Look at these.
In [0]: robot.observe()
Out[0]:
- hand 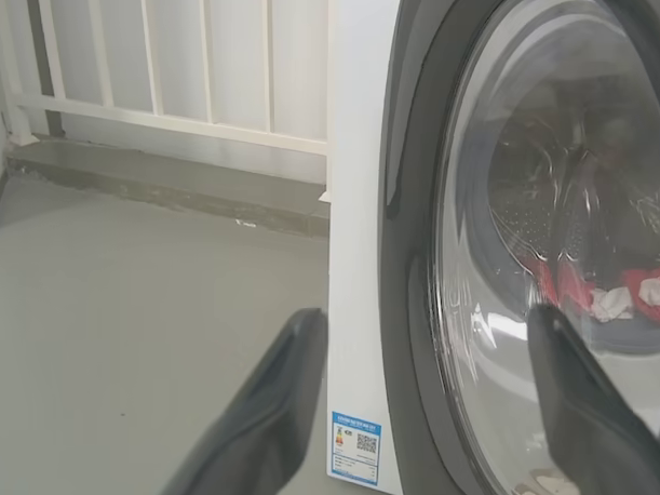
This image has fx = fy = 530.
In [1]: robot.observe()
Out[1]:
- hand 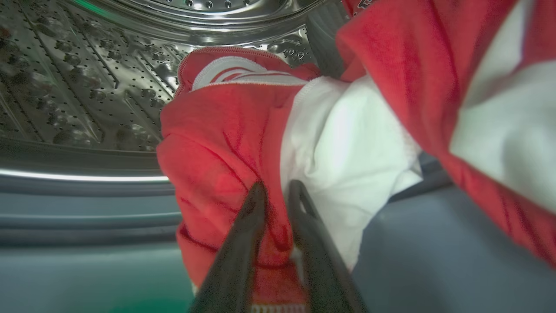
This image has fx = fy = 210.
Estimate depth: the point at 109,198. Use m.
It's about 0.12 metres away.

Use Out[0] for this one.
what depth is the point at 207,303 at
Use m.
It's roughly 1.18 metres from the lens.

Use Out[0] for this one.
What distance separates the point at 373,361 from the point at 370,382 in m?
That's roughly 0.03 metres.

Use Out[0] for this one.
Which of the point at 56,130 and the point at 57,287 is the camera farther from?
The point at 56,130 is farther.

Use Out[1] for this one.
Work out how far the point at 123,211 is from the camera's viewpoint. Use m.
The point at 123,211 sits about 0.12 metres away.

